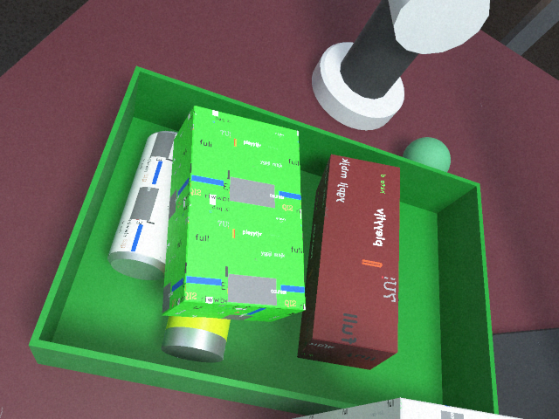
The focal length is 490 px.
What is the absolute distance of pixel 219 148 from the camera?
0.39 meters

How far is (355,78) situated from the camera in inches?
22.89

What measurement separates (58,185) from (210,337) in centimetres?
20.7

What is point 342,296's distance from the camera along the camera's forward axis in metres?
0.42

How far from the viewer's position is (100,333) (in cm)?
41.2

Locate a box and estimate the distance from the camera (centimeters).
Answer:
(353, 266), 43.2 centimeters

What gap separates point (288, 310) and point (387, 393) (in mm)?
175

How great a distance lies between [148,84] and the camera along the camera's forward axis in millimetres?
467

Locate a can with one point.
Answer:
(146, 214)

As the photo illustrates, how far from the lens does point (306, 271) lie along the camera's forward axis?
19.81 inches

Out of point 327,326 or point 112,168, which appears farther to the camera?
point 112,168

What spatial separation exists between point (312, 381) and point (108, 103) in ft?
1.14

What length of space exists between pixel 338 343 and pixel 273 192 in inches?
5.26

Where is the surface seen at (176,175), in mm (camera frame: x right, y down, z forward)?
(-86, -28, 408)

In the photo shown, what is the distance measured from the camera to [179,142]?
418 mm

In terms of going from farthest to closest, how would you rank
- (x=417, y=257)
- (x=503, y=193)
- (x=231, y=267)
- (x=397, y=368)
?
(x=503, y=193), (x=417, y=257), (x=397, y=368), (x=231, y=267)

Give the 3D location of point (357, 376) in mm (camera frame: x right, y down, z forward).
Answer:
(75, 161, 473)

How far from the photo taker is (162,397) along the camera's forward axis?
409 millimetres

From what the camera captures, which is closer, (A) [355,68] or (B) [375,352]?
(B) [375,352]
